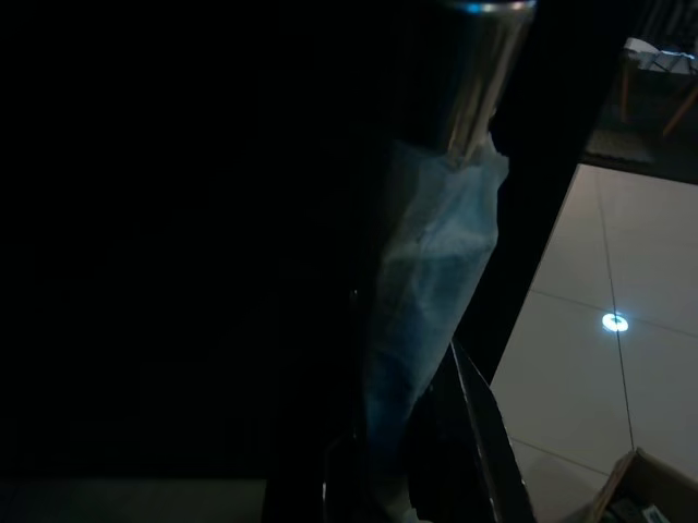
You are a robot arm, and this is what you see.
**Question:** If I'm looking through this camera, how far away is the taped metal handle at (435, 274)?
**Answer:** about 58 mm

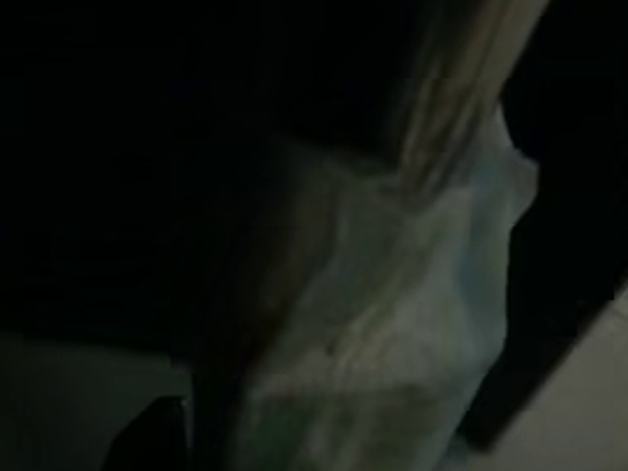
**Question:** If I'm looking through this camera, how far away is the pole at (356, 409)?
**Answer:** about 57 mm

